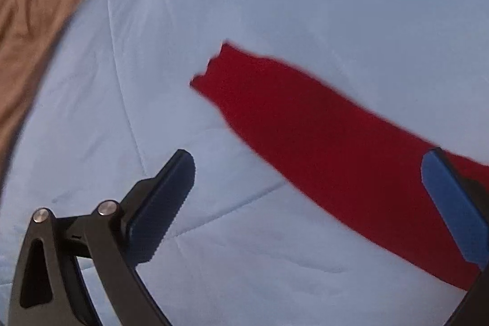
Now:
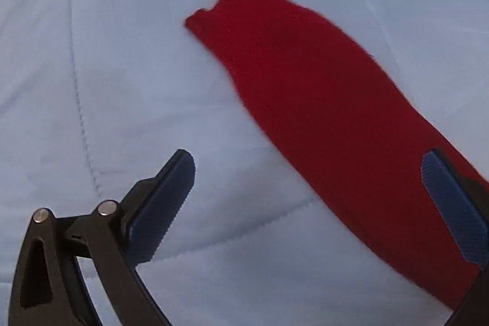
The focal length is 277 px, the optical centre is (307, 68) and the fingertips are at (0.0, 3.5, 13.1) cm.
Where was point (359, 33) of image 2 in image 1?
[312, 64]
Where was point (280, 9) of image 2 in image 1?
[247, 63]
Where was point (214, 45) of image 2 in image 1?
[211, 95]
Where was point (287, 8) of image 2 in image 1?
[251, 62]
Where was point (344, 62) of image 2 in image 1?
[296, 88]
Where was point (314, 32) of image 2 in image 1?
[275, 74]
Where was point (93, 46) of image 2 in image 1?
[139, 110]
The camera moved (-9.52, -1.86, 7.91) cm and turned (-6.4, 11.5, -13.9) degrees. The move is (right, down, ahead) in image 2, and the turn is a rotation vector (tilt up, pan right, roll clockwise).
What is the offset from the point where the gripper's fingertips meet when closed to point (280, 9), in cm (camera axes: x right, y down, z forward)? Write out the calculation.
Match in image 1: (247, 63)
Lens distortion: small
With the camera's turn undone = (247, 63) rotated by (6.4, -11.5, 13.9) degrees = (192, 8)
Shift in x = 192 - 280 = -88 px
Pixels from centre = 192 - 307 = -115 px
Depth = (focal length * move right - pixels from centre * move ahead) / shift = (277 * (-9.52) - (-115) * 7.91) / (-88) = (-2637.04 - (-909.65)) / (-88) = -1727.39 / (-88) = 19.6 cm
Right of the camera = (x - centre x) * depth / focal length = (280 - 307) * 19.6 / 277 = -1.9 cm
Down from the camera = (y - centre y) * depth / focal length = (9 - 68) * 19.6 / 277 = -4.2 cm
Offset = (right, down, depth) - fingertips = (-1.9, -4.2, 19.6) - (0.0, 3.5, 13.1) = (-1.9, -7.7, 6.5) cm
Between the fingers? no
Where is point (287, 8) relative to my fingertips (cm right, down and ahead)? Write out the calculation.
Match in image 1: (251, 62)
Lens distortion: small
With the camera's turn undone = (251, 62) rotated by (6.4, -11.5, 13.9) degrees = (197, 8)
Shift in x = 197 - 287 = -90 px
Pixels from centre = 197 - 307 = -110 px
Depth = (focal length * move right - pixels from centre * move ahead) / shift = (277 * (-9.52) - (-110) * 7.91) / (-90) = (-2637.04 - (-870.1)) / (-90) = -1766.94 / (-90) = 19.6 cm
Right of the camera = (x - centre x) * depth / focal length = (287 - 307) * 19.6 / 277 = -1.4 cm
Down from the camera = (y - centre y) * depth / focal length = (8 - 68) * 19.6 / 277 = -4.2 cm
Offset = (right, down, depth) - fingertips = (-1.4, -4.2, 19.6) - (0.0, 3.5, 13.1) = (-1.4, -7.7, 6.5) cm
Between the fingers? no
